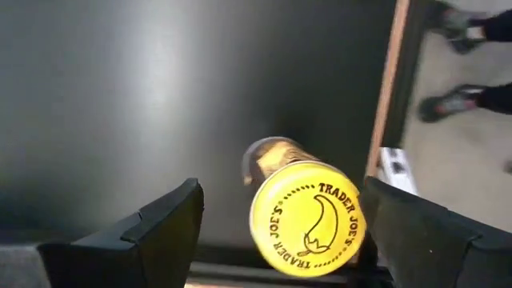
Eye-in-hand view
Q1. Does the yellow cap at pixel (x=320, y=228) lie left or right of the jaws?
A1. right

